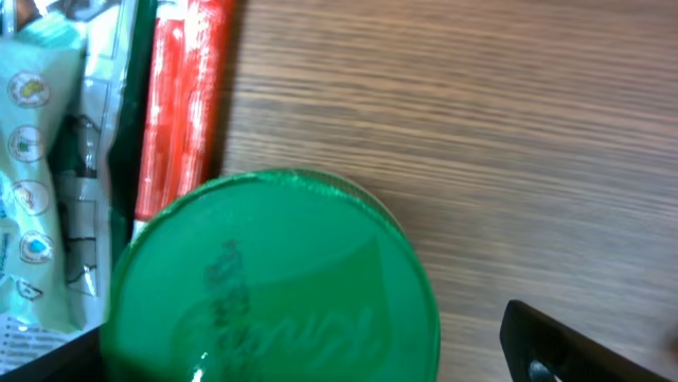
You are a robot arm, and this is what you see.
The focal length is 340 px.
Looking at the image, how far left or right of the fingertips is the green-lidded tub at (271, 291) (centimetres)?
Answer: Left: 1.2 cm
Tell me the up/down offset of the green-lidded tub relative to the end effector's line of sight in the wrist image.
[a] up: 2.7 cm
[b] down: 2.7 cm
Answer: a
